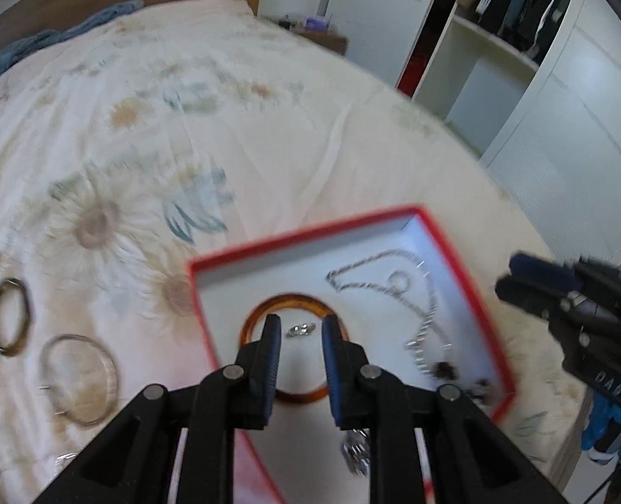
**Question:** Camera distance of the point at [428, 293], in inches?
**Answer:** 8.8in

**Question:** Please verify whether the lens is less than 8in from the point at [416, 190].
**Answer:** no

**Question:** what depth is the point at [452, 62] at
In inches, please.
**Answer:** 40.4in

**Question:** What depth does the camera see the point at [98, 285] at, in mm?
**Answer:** 153mm

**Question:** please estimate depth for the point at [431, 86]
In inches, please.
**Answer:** 45.6in

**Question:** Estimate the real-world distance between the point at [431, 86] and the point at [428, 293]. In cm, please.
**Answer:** 146.8cm

